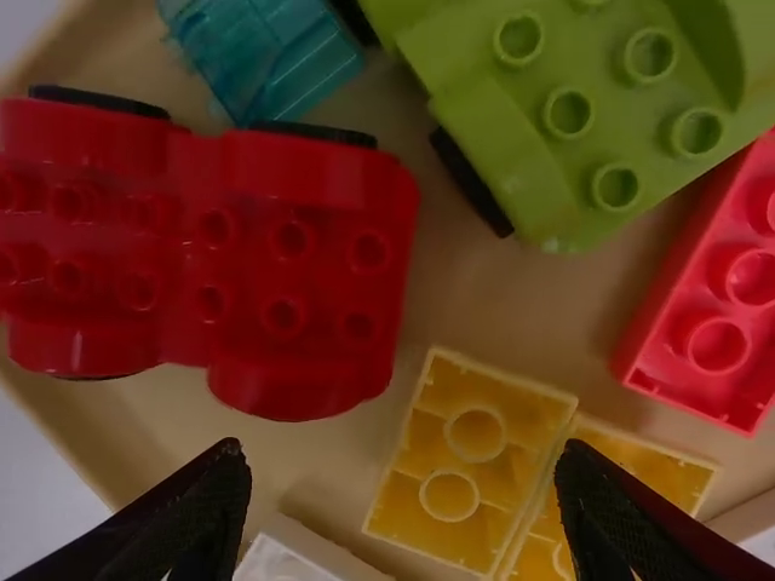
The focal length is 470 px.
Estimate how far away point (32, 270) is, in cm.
10.2
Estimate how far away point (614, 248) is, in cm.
11.2
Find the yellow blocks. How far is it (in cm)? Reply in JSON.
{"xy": [466, 466], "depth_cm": 10.4}
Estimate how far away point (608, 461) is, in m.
0.08
